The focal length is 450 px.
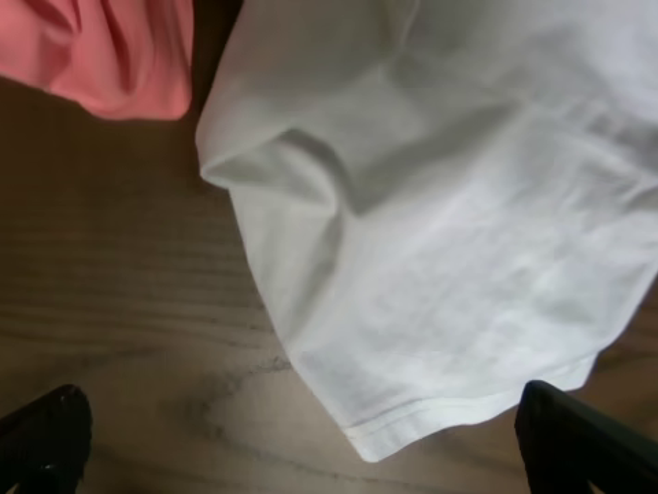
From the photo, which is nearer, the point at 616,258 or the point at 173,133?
the point at 173,133

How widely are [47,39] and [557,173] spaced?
189 mm

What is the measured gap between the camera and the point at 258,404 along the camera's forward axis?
0.21 metres

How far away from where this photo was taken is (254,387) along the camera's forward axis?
203 mm

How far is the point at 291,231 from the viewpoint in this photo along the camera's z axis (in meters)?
0.18

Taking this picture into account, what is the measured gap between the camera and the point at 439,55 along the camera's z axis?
0.17 metres

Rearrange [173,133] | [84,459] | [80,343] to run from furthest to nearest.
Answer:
[80,343], [173,133], [84,459]

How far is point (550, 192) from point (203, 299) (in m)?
0.15

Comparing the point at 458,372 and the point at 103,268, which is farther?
the point at 458,372

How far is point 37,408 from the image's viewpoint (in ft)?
0.25

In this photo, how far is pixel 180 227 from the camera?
17.9cm

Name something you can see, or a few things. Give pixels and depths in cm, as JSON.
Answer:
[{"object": "pink shirt", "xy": [59, 48], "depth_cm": 13.6}]

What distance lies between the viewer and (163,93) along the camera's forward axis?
0.499ft

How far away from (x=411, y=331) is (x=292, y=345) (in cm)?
5.3

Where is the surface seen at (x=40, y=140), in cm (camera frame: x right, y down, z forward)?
(-11.3, -4.2, 16.5)

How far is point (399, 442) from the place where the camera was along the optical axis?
0.693ft

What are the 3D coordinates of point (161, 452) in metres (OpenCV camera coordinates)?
(-0.082, 0.100, 0.211)

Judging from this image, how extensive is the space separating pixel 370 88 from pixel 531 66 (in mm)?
60
